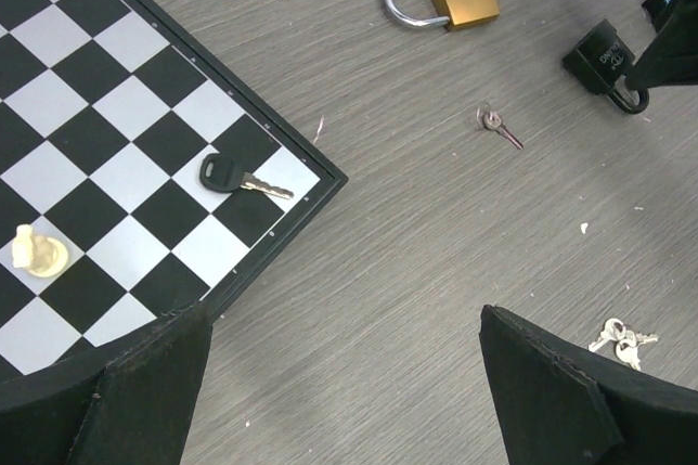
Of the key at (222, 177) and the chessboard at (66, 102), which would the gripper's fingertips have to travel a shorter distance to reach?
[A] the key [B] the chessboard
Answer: A
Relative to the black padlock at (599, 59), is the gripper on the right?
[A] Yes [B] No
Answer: B
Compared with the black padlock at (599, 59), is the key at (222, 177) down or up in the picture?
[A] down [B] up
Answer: A
